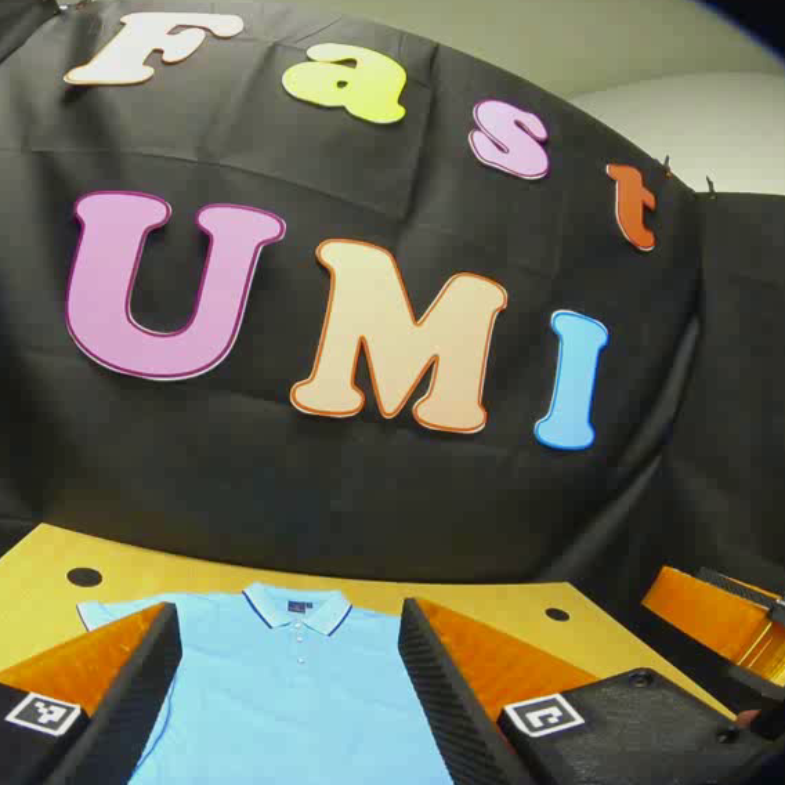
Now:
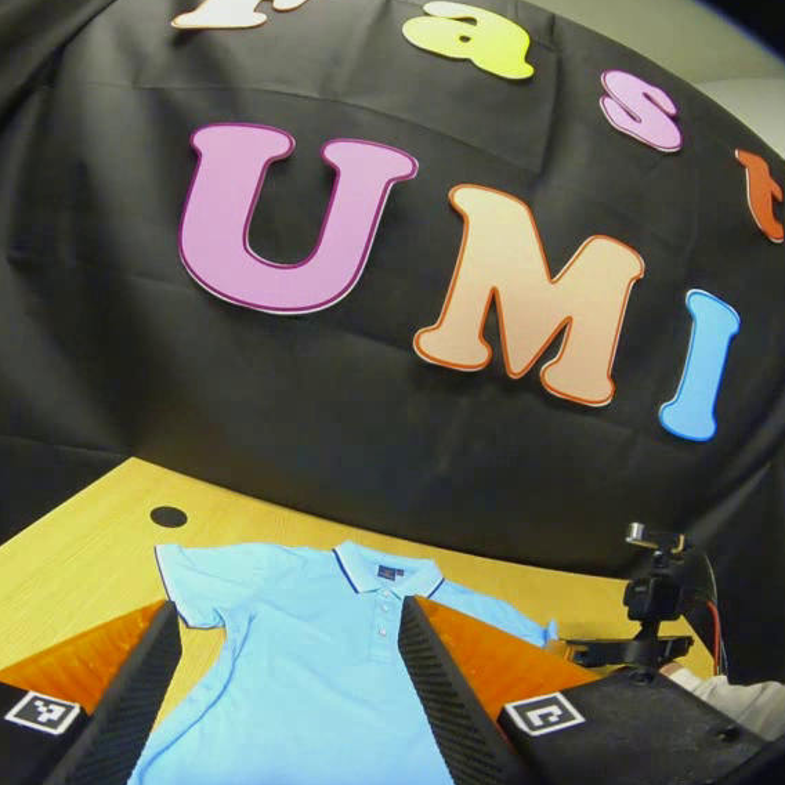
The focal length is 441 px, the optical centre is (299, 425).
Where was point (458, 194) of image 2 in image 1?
[324, 249]
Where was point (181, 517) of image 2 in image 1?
[96, 576]
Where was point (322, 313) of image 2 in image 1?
[203, 376]
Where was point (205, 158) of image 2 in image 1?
[87, 228]
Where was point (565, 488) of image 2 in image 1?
[454, 510]
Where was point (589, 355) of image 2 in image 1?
[458, 388]
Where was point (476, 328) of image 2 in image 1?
[347, 376]
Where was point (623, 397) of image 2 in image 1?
[497, 421]
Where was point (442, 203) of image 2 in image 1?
[310, 260]
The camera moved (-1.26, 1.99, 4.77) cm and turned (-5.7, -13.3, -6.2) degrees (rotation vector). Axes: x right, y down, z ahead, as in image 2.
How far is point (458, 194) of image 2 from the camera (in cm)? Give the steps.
Match in image 1: (324, 249)
Lens distortion: too large to triangulate
Estimated depth ≈ 51.6 cm
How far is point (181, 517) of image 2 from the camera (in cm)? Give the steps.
Match in image 1: (96, 576)
Lens distortion: too large to triangulate
Estimated depth ≈ 59.6 cm
